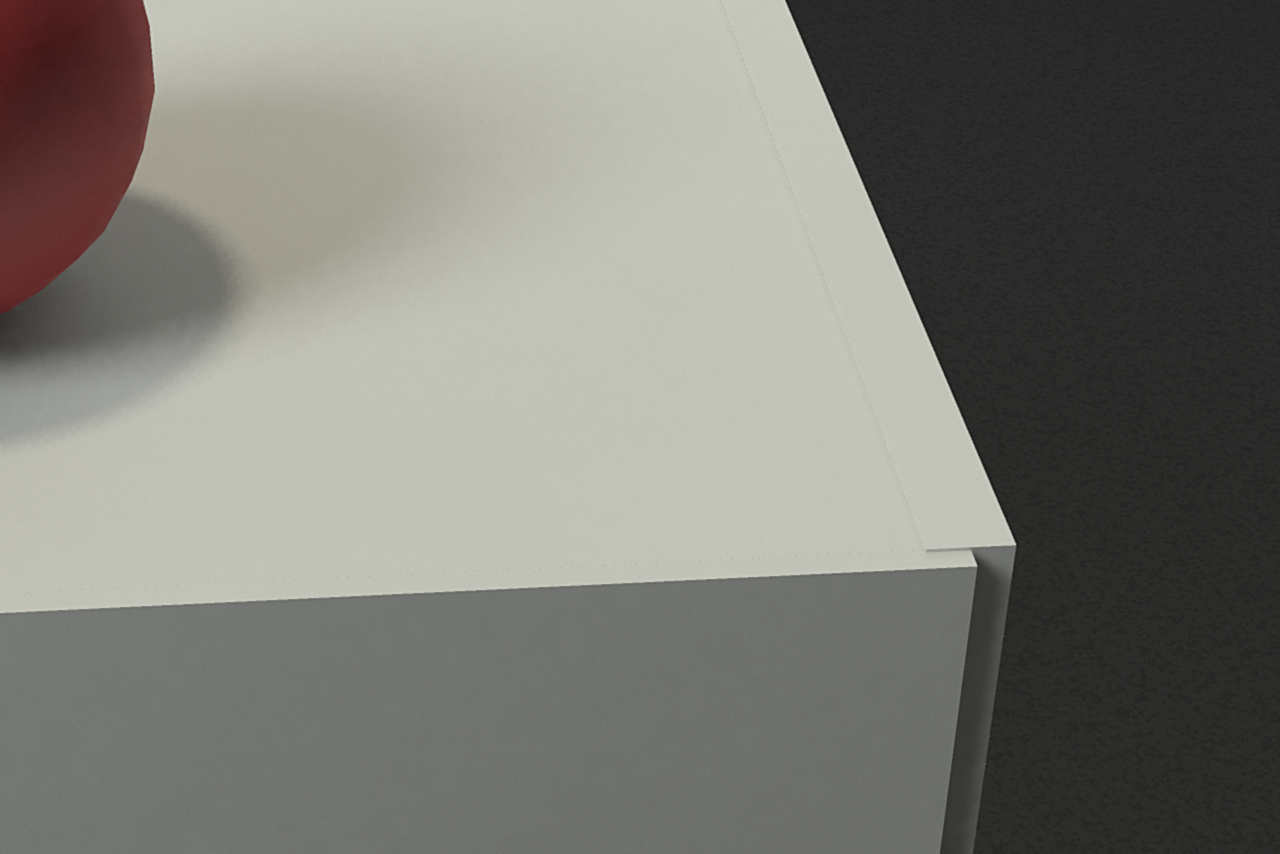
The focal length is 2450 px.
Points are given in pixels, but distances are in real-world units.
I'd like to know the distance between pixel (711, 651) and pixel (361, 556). 4.7 cm.
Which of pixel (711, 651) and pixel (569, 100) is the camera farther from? Pixel (569, 100).
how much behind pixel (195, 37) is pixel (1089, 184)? 117.3 cm.
